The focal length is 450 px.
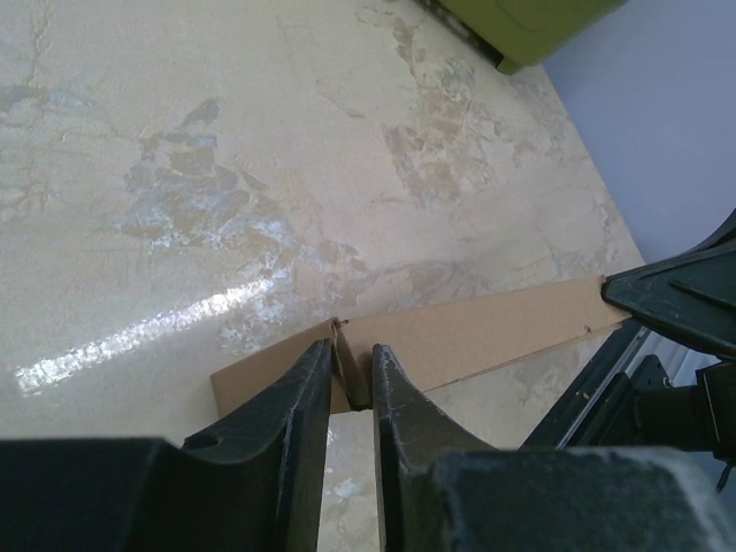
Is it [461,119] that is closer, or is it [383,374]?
[383,374]

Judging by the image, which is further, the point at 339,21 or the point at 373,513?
the point at 339,21

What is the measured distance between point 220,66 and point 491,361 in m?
0.276

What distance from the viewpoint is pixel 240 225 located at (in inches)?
11.23

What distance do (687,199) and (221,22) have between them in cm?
62.7

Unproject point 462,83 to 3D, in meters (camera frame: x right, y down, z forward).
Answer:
(0.098, -0.220, 0.499)

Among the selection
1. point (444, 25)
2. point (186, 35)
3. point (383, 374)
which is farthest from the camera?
point (444, 25)

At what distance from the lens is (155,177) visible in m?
0.263

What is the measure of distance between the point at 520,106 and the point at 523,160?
8.8 centimetres

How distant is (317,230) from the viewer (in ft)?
1.049

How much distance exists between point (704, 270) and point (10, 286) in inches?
14.05

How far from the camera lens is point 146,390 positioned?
0.226 m

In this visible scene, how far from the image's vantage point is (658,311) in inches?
9.87

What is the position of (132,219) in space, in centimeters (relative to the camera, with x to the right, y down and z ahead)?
(-13.5, -3.4, 24.8)

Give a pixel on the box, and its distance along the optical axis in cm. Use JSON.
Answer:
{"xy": [483, 338], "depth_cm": 18.8}

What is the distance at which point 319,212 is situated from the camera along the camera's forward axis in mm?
325

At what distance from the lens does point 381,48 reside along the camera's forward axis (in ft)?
1.415

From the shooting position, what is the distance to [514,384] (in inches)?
15.48
